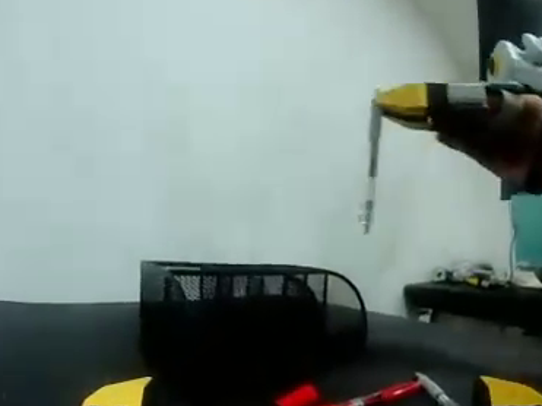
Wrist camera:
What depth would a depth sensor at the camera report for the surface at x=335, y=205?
90.6 cm.
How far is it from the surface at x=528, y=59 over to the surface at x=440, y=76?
150.2 cm.
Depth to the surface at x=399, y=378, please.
24.0 cm.
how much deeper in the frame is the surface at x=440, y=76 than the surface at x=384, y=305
34.5 cm.
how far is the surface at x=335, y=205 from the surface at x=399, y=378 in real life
68.8 cm.
